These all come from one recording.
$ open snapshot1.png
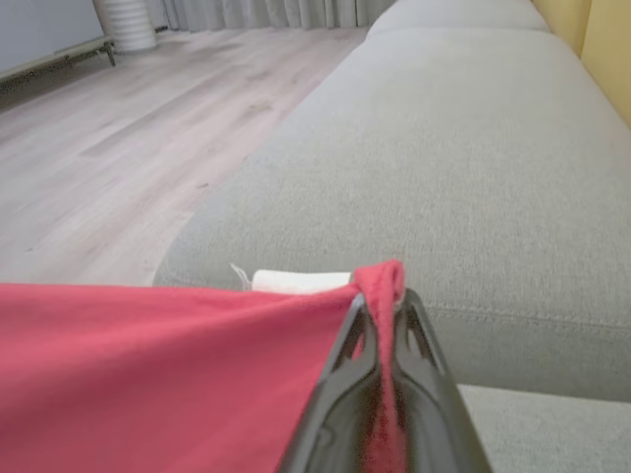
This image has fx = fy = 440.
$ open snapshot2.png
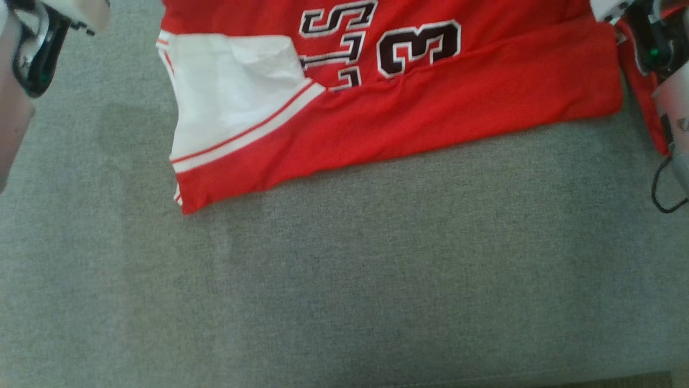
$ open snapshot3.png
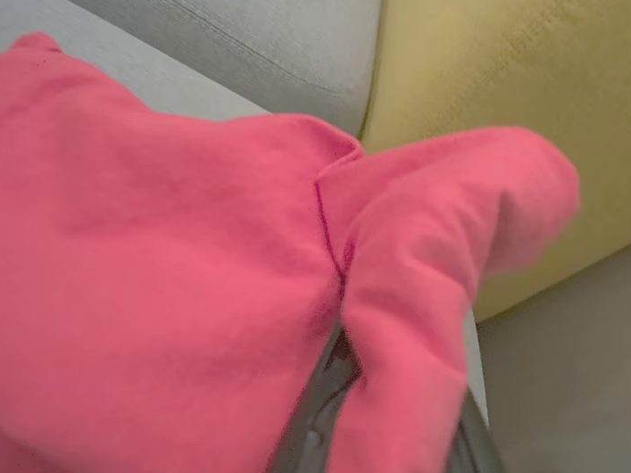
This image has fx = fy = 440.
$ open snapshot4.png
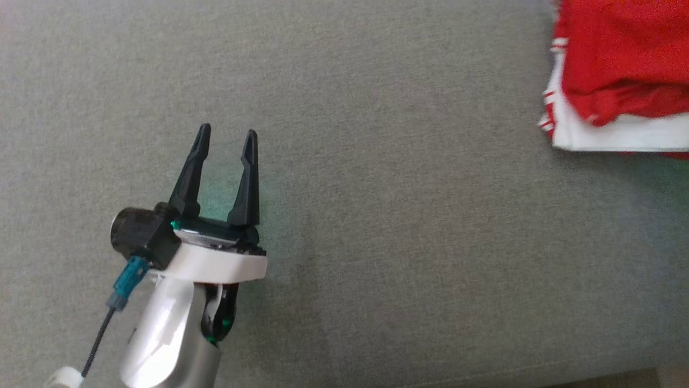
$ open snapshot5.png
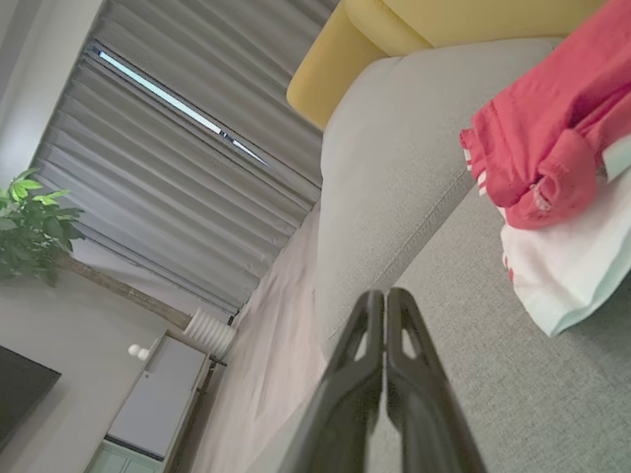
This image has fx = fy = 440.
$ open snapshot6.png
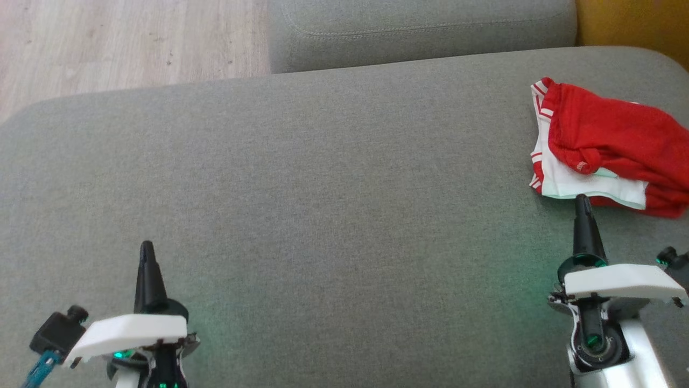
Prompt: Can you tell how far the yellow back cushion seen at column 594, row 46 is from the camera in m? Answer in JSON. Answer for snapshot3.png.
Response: {"answer_m": 0.31}

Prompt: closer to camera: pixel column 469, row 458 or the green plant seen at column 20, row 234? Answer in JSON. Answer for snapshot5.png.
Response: {"answer": "pixel column 469, row 458"}

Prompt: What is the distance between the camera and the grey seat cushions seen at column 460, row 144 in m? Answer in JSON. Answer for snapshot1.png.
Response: {"answer_m": 0.52}

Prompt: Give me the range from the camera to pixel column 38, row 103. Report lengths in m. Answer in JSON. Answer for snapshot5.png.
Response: {"answer_m": 3.62}

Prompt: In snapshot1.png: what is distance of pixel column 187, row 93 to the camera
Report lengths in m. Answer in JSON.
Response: {"answer_m": 2.20}

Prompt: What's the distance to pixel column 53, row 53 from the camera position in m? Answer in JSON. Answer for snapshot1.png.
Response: {"answer_m": 2.41}

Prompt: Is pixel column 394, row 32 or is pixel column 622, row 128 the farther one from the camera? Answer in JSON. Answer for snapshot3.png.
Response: {"answer": "pixel column 394, row 32"}

